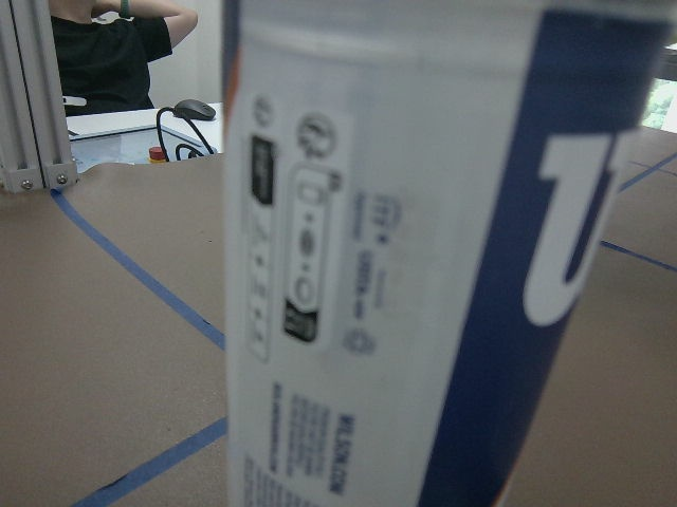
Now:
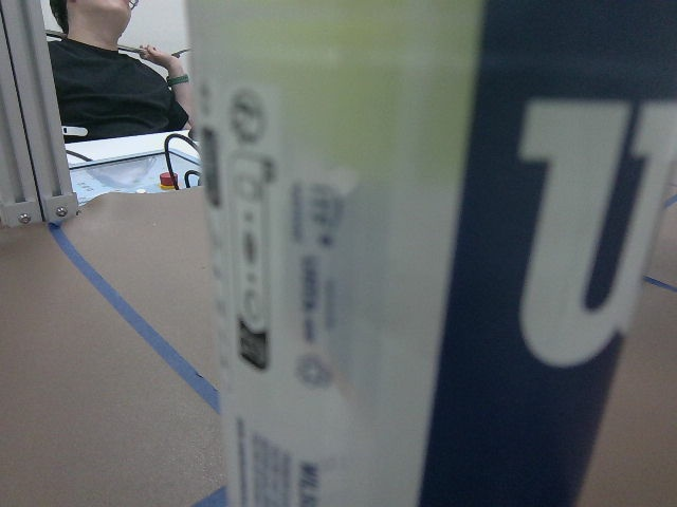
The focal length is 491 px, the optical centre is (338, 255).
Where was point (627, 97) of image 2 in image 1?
moved
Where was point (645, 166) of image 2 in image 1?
moved
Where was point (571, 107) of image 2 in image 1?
moved
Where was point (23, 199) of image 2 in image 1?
[26, 166]
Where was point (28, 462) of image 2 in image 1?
[57, 392]
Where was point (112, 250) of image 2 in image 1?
[114, 215]
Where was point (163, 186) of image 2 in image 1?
[152, 160]
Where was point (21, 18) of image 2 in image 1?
out of view
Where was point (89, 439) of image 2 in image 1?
[111, 374]
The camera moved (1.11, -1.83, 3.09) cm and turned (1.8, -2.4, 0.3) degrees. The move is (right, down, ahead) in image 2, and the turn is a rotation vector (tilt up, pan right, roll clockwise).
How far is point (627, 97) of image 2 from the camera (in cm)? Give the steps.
Match in image 1: it moved, so can't triangulate
Estimated depth: about 6.4 cm
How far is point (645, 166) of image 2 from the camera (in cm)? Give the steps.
Match in image 1: it moved, so can't triangulate
Estimated depth: about 7.2 cm
